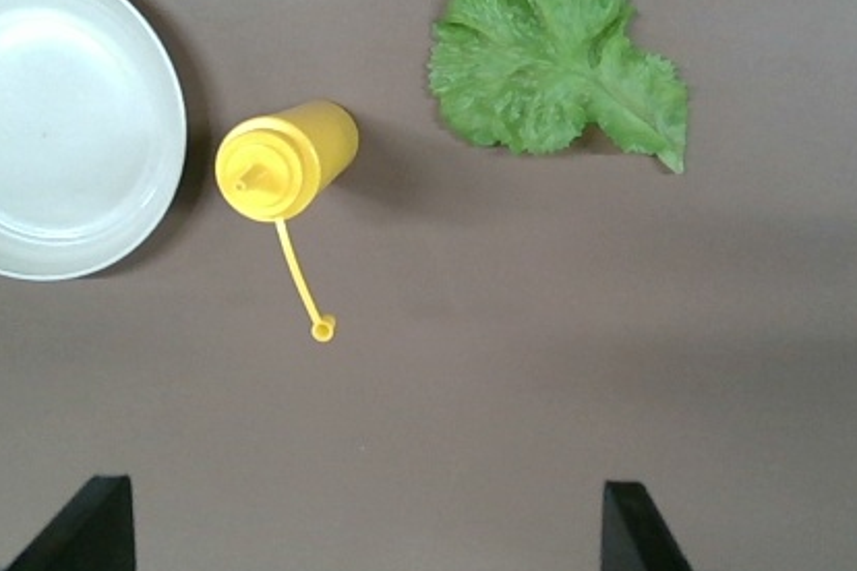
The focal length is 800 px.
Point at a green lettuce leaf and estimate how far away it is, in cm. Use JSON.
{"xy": [535, 58], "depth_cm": 46.7}
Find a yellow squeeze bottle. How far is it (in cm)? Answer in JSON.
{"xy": [278, 162], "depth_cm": 34.6}
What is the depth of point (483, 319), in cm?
51.2
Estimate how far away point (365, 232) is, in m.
0.506
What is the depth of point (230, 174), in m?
0.348
